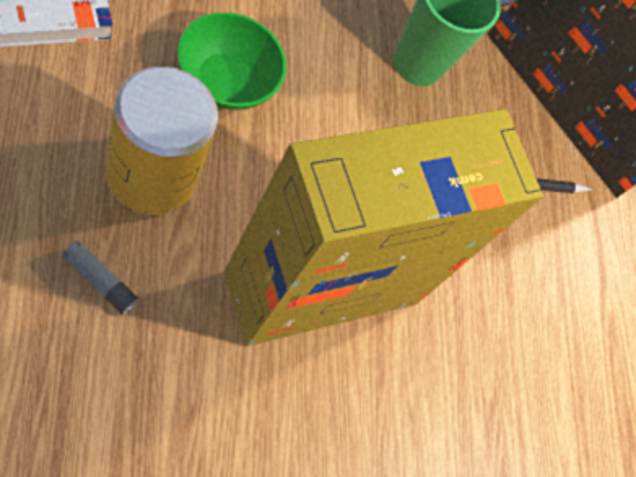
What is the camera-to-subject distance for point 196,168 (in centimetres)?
67.6

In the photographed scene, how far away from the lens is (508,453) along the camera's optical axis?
0.732 meters

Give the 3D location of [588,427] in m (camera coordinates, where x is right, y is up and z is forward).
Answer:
(0.232, -0.162, 0.762)

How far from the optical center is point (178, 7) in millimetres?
812

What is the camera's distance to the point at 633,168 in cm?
83.3

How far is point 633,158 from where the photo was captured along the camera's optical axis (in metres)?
0.827

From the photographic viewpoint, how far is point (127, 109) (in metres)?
0.634

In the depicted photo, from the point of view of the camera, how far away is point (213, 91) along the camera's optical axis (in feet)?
2.571

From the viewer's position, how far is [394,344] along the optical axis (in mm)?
742

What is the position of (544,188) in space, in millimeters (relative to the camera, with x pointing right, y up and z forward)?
(212, 47, 839)

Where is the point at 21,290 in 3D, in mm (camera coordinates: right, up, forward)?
(-223, -39, 674)

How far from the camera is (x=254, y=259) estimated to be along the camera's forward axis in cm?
64.2
